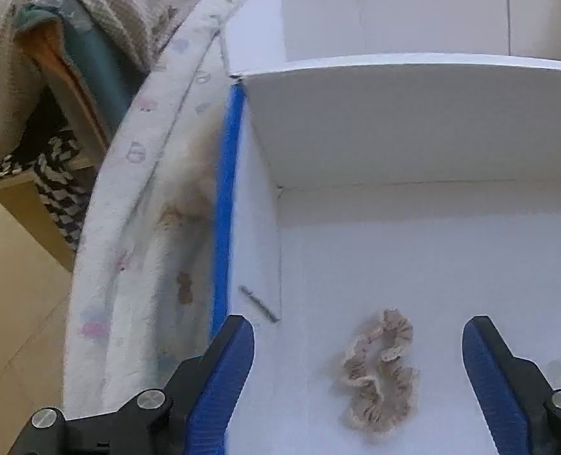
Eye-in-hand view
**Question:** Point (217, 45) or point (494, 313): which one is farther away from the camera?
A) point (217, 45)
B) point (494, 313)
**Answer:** A) point (217, 45)

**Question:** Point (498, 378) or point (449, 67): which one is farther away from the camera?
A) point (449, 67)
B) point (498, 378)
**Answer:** A) point (449, 67)

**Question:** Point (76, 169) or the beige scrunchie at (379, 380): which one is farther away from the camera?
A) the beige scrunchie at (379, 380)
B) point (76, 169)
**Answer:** B) point (76, 169)

